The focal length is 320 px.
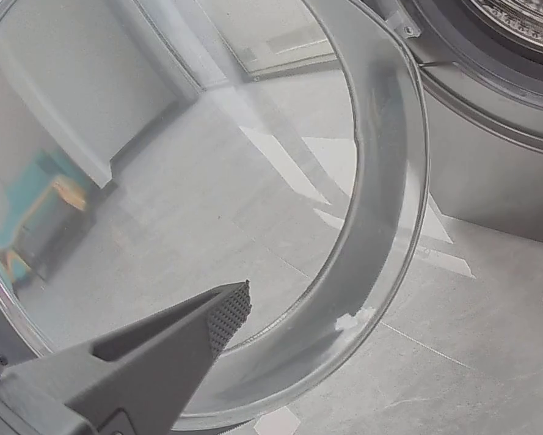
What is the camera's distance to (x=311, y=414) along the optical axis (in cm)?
54.8

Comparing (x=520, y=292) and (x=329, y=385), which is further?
(x=329, y=385)

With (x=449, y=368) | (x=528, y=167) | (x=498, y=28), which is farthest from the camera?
(x=449, y=368)

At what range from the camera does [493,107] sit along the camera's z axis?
247 millimetres

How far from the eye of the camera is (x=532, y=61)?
0.703ft

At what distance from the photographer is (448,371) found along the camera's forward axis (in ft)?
1.400

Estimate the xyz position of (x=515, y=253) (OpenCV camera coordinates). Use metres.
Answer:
(0.390, 0.085, 0.437)

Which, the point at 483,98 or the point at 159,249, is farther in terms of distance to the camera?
the point at 159,249

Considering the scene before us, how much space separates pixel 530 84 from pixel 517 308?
0.356 metres

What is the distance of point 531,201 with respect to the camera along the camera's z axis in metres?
0.330

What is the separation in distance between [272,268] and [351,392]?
1.315 feet

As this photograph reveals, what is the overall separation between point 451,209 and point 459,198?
0.055 metres

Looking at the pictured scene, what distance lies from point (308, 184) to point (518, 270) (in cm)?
66.2

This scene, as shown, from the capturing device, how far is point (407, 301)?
54.6 cm

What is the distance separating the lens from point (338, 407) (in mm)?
523

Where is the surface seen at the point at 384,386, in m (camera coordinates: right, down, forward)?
(0.160, 0.282, 0.489)

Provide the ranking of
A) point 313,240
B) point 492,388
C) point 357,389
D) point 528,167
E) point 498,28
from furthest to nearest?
point 313,240
point 357,389
point 492,388
point 528,167
point 498,28

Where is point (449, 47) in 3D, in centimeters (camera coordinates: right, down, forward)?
(15.5, -15.1, 22.7)

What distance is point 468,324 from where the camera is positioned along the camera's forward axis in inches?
17.37

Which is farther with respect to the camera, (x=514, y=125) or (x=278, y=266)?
(x=278, y=266)

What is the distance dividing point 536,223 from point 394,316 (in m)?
0.292

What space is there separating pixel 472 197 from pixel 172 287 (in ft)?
3.156

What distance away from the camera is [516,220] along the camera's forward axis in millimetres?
393
